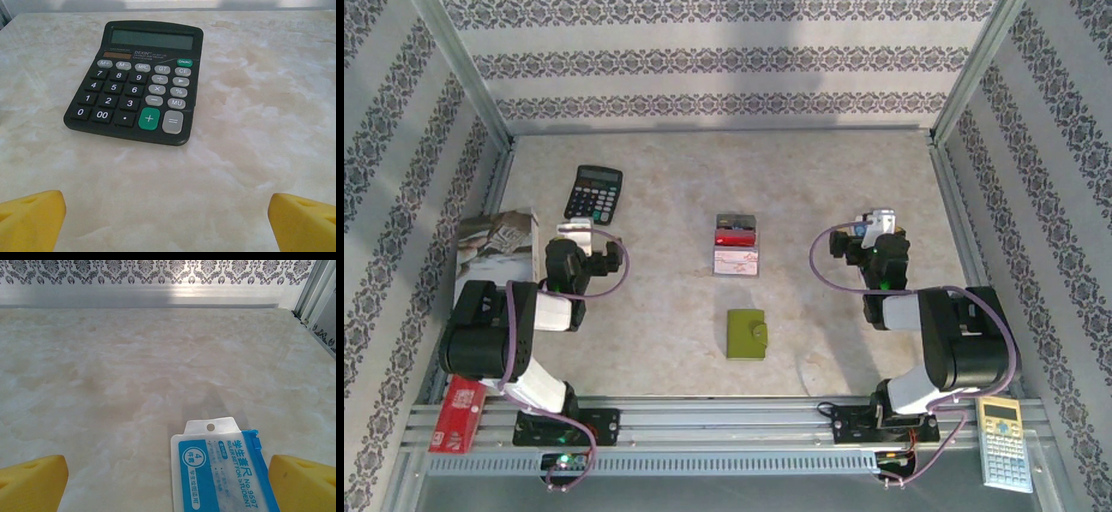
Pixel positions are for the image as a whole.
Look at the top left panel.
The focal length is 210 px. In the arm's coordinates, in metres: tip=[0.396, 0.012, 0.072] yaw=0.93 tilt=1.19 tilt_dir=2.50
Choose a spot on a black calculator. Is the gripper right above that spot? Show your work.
Black calculator: pixel (137, 78)
Spot straight below the gripper: (164, 238)
Offset right in the image ≈ -0.029 m
Offset up in the image ≈ 0.139 m
Image right, in the arm's axes = (cos(yaw), sin(yaw)) = (cos(0.93), sin(0.93)) = (0.598, 0.802)
Image up, in the arm's axes = (-sin(yaw), cos(yaw)) = (-0.802, 0.598)
Move = offset right × image right + offset up × image up = -0.029 × (0.598, 0.802) + 0.139 × (-0.802, 0.598) = (-0.129, 0.060) m
New position = tip + move = (0.396, 0.012) + (-0.129, 0.060) = (0.267, 0.072) m
Length of the move = √((-0.129)² + 0.060²) = 0.142 m
Lined up (within 0.02 m)? 0.142 ≥ 0.02, so no
